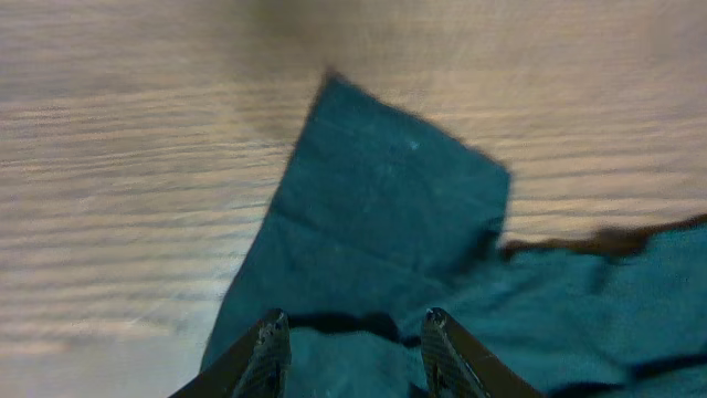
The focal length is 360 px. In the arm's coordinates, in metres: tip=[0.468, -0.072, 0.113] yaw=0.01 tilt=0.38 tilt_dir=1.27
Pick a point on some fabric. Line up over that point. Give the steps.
Fabric: at (373, 250)
Where the gripper would land: (329, 236)
Offset right in the image ≈ 0.028 m
Offset up in the image ≈ -0.009 m
Image right, in the arm's axes = (cos(yaw), sin(yaw)) = (cos(0.01), sin(0.01)) = (1.000, 0.010)
Image up, in the arm's axes = (-sin(yaw), cos(yaw)) = (-0.010, 1.000)
Move = offset right * image right + offset up * image up = 0.028 * (1.000, 0.010) + (-0.009) * (-0.010, 1.000) = (0.028, -0.009) m
New position = tip + move = (0.468, -0.072) + (0.028, -0.009) = (0.496, -0.081) m
Distance to move = sqrt(0.028^2 + (-0.009)^2) = 0.029 m
Already lined up (within 0.02 m)? 0.029 >= 0.02, so no
